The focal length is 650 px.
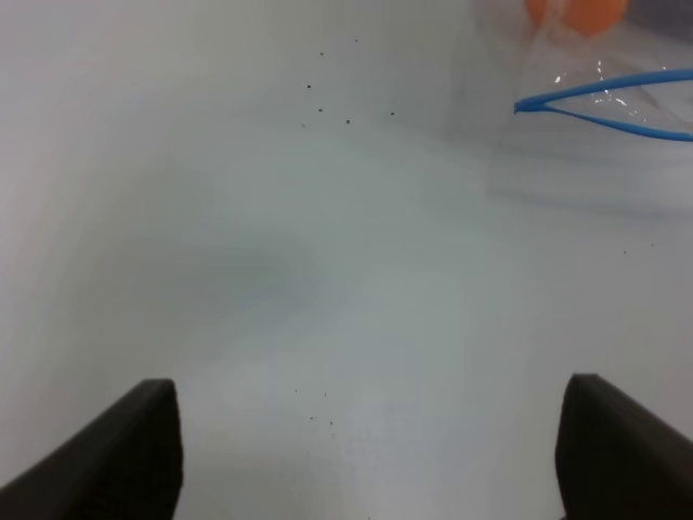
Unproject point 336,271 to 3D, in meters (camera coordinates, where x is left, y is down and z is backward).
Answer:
(0.010, 0.004, -0.408)

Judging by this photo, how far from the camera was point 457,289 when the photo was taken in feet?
1.32

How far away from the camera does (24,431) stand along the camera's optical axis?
0.35 meters

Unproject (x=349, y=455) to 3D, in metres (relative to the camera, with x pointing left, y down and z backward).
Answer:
(0.002, 0.101, -0.349)

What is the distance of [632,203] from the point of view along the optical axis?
442 millimetres

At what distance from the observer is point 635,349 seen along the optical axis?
38.6 cm

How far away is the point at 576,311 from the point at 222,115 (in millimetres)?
277

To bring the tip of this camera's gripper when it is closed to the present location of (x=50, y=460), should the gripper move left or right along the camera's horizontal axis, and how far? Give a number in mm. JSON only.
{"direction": "left", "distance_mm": 45}

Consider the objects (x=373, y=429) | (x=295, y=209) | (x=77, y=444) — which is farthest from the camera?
(x=295, y=209)

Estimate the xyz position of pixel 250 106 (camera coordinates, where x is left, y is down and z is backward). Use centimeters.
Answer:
(7.4, -11.5, -48.1)

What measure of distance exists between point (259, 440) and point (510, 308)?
16.7 cm

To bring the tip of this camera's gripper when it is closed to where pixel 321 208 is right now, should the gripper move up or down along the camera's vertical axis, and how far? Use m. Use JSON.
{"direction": "up", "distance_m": 0.067}

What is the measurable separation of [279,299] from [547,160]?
21.2cm

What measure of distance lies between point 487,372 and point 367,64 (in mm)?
260

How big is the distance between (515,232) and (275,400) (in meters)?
0.19

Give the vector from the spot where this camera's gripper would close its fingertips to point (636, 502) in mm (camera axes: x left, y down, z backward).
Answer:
(-37, 4, 28)

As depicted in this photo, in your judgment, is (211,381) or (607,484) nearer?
(607,484)

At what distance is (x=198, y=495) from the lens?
0.34m

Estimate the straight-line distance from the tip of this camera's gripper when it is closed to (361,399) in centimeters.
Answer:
24.6

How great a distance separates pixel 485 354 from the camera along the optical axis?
381 millimetres

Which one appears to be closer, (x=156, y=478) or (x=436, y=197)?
(x=156, y=478)

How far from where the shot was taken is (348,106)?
19.03 inches

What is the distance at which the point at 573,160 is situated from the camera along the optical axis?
0.46 m

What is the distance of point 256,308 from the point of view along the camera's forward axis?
15.48 inches

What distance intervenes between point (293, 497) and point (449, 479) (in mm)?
81

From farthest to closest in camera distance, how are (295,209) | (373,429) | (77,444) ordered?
(295,209)
(373,429)
(77,444)

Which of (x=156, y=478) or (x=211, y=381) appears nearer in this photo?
(x=156, y=478)
